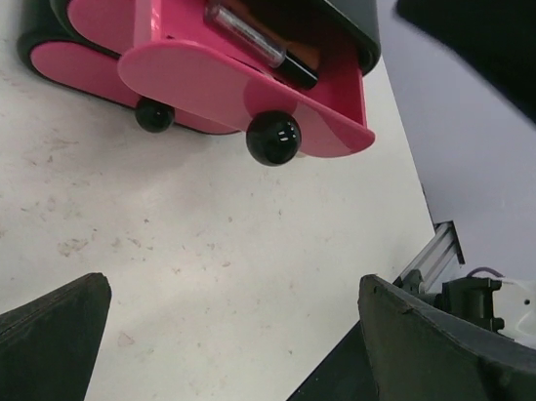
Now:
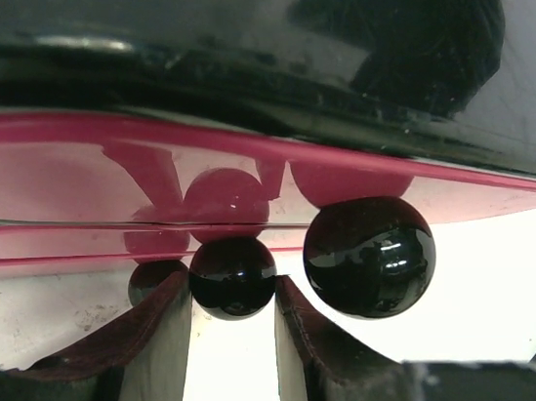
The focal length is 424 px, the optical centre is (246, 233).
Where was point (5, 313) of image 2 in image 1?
[11, 244]
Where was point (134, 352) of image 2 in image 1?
on the gripper
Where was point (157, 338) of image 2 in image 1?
on the gripper
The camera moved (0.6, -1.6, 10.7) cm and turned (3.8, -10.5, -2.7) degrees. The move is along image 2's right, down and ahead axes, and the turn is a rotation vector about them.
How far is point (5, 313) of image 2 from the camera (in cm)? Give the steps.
Match in image 1: (11, 244)
Lens distortion: small
Corrected for the turn = (11, 244) rotated by (-3.8, 10.5, 2.7) degrees = (103, 262)
Parallax in x = 103 − 5 = 98 px
Pixels from centre = 103 − 246 = -143 px
Depth = (focal length × move right − pixels from centre × move ahead) / parallax = (424 × 0.6 − (-143) × 10.7) / 98 = (254.4 − (-1530.1)) / 98 = 1784.5 / 98 = 18.2 cm
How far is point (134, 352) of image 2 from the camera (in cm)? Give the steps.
Match in image 1: it moves with the camera, so can't triangulate
Estimated depth ≈ 7.9 cm
